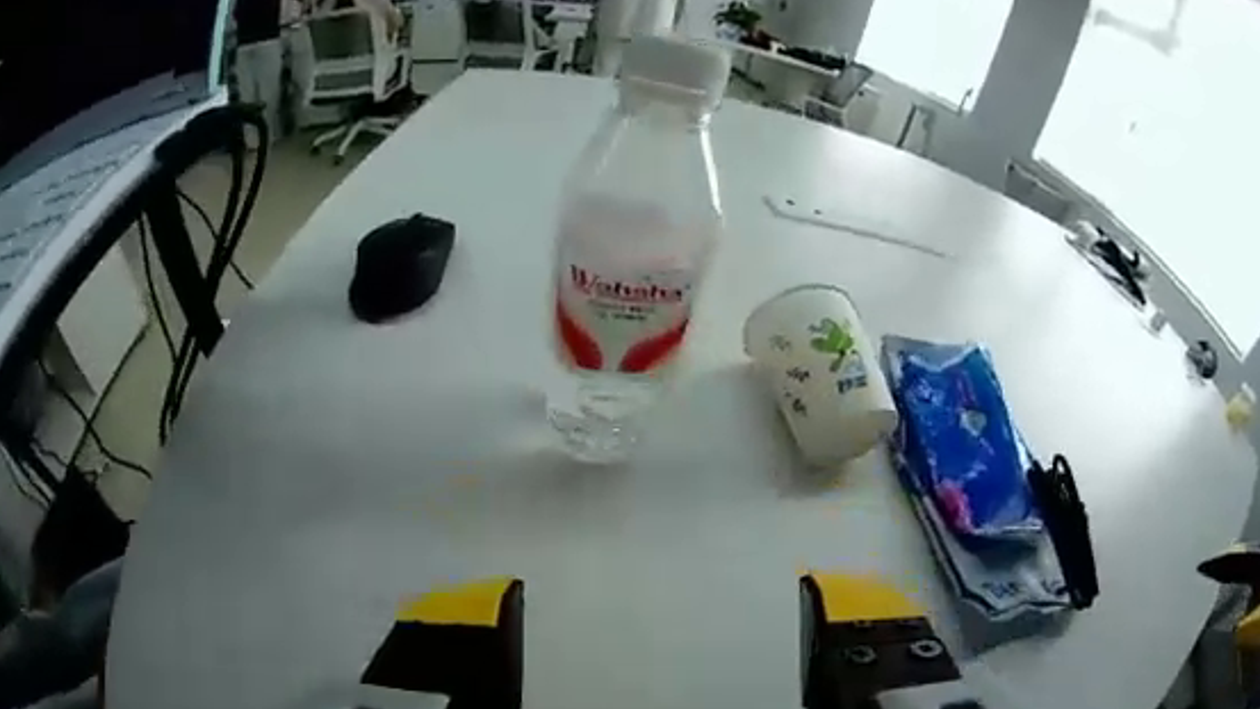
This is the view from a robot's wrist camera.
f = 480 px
**If a marble started at the black mouse and rolled straight toward the left edge of the photo, would it cross the photo's centre line?**
no

**If the camera faces along -z, as in OpenGL, which would have the smaller z coordinate, the blue packet @ [960, 443] or the white lid?**
the blue packet

**Would it be wrong to call the white lid the smaller one compared with the black mouse?**
no

**If the picture were reflected across its vertical centre line, is the white lid then to the left or right of the blue packet @ [960, 443]?**
right

**If a sideways scanning beam hits the blue packet @ [960, 443] after the white lid, is it travelling toward the left or right?**
right

**If the image centre were the origin and the x-axis pointed right, would the black mouse's x value be positive or negative?**
negative

